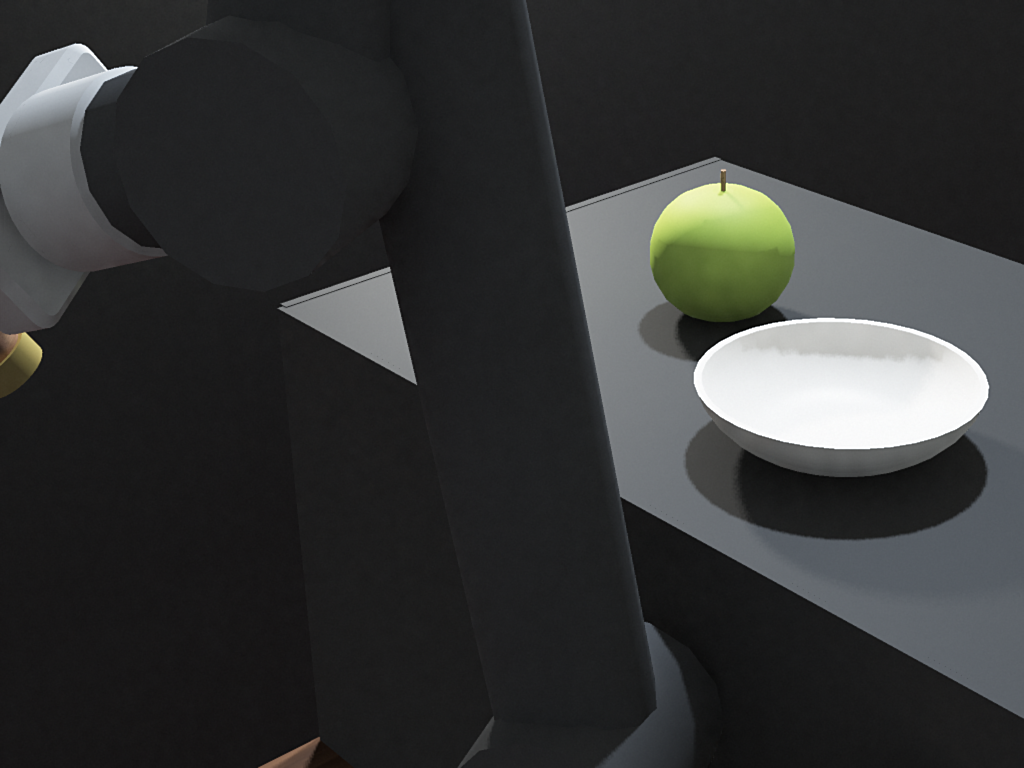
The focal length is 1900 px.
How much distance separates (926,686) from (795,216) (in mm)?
422

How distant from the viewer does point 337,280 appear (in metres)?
1.228

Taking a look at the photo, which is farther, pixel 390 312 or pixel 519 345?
pixel 390 312

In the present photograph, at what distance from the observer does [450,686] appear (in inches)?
36.71

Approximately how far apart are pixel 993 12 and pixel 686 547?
980 millimetres

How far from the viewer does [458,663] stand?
919 mm

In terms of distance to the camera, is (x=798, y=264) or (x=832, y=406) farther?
(x=798, y=264)

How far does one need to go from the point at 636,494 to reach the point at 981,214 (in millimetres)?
991

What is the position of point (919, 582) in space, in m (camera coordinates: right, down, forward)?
(0.152, 0.074, 0.707)

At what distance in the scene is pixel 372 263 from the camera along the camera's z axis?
4.077ft

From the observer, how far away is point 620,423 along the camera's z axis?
2.717 feet

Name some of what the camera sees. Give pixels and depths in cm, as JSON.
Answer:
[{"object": "bowl", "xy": [840, 395], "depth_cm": 83.4}]

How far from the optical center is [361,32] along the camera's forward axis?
58.5 cm

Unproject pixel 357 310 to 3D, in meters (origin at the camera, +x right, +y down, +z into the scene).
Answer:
(-0.077, -0.037, 0.945)

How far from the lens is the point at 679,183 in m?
1.088

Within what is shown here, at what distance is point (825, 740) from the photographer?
71.7 centimetres

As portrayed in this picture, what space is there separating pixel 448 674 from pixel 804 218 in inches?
12.51
